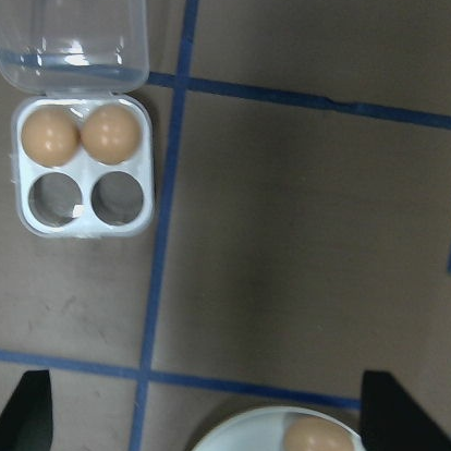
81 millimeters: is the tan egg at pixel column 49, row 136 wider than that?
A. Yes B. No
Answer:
B
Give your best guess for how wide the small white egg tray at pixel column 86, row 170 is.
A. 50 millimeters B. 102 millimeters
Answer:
B
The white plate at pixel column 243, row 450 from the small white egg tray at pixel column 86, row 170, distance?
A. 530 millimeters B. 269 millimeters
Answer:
B
